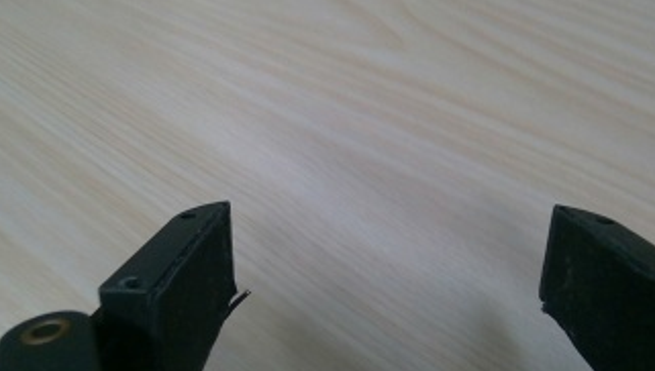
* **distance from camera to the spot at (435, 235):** 129 mm
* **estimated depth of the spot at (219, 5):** 185 mm
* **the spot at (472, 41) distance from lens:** 168 mm
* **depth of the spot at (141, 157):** 149 mm
